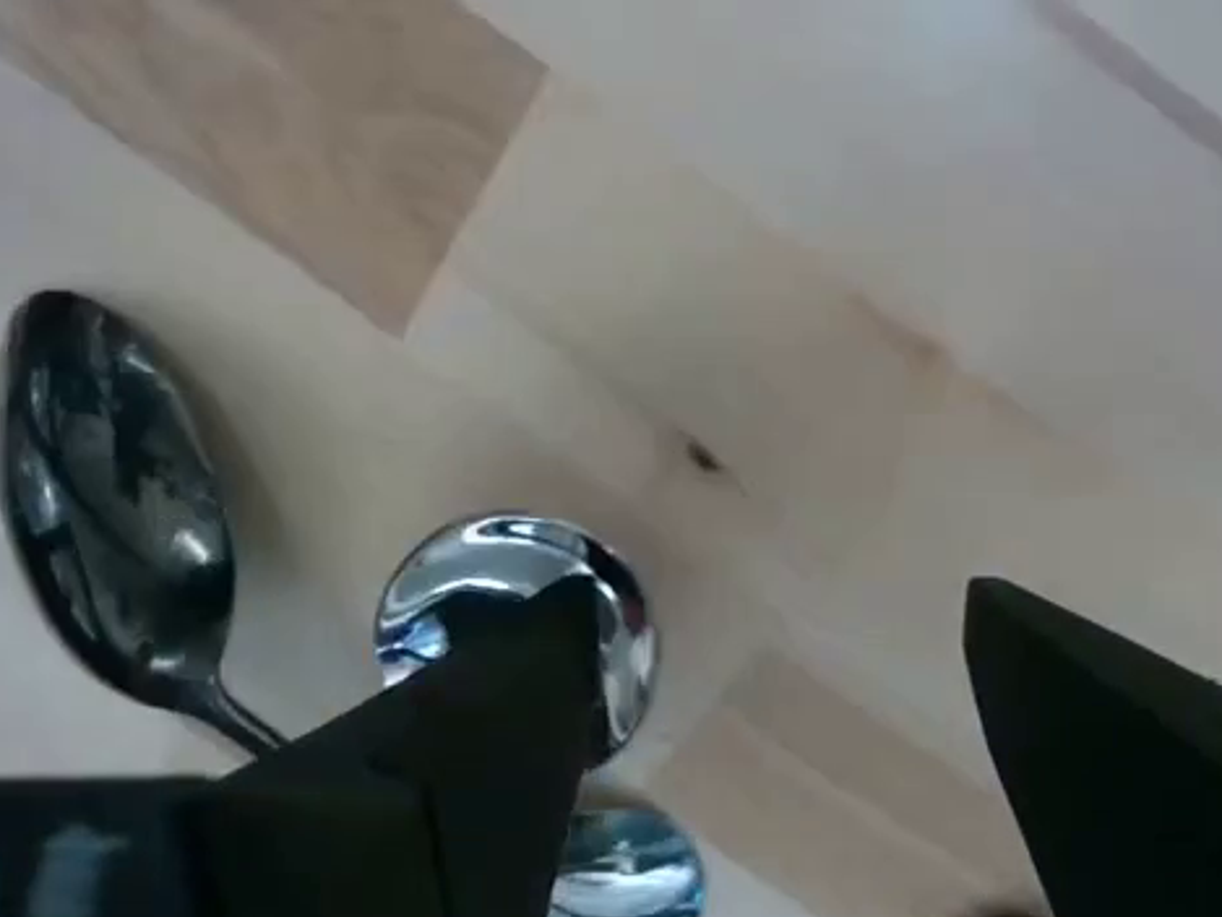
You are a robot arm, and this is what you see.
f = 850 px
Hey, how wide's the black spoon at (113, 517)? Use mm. 31 mm.
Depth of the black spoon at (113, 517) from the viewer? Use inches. 5 in.
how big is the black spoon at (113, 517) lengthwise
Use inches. 3 in.
